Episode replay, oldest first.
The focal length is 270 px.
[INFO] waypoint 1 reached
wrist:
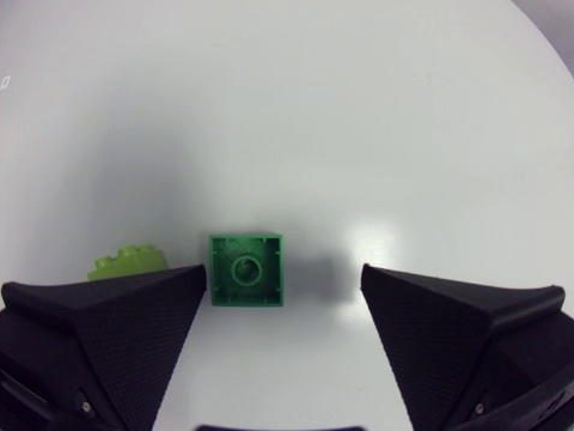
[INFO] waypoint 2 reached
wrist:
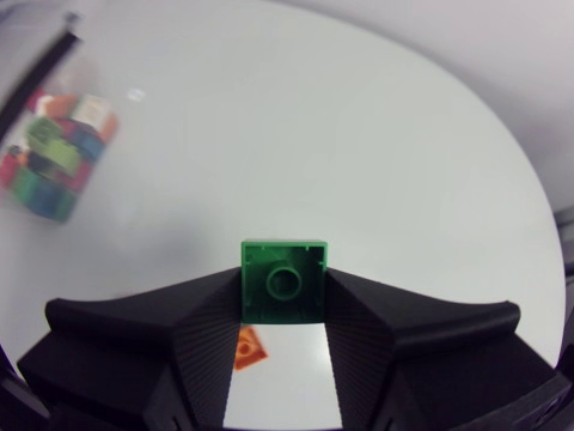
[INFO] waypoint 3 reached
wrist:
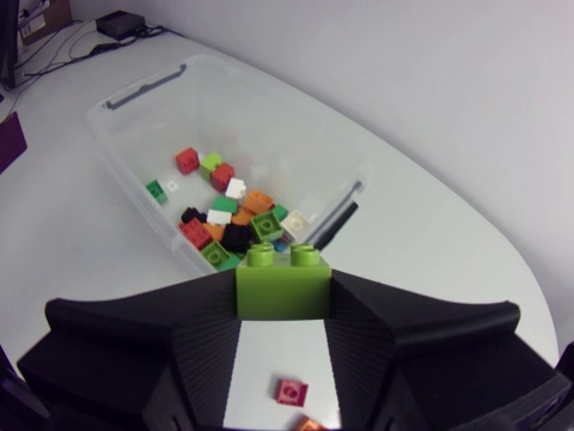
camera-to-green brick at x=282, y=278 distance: 85 mm
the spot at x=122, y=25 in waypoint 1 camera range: 139 mm
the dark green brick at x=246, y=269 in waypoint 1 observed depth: 121 mm
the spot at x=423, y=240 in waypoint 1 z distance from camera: 141 mm
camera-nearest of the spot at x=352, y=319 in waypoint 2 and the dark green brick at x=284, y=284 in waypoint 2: the spot at x=352, y=319 in waypoint 2
